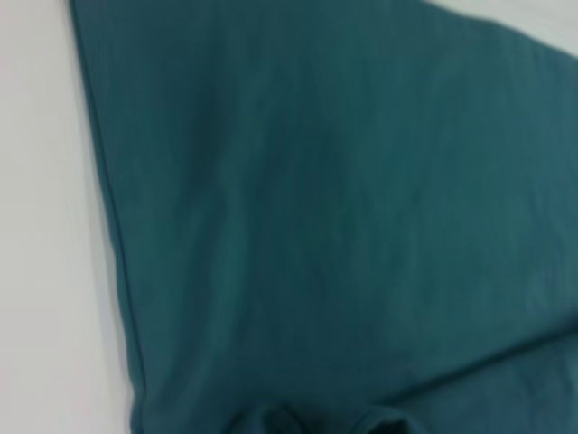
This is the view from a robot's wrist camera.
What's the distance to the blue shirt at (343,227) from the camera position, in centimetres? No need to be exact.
About 29 cm
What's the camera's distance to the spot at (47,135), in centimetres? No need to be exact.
About 22 cm
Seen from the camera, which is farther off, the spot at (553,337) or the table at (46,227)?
The spot at (553,337)
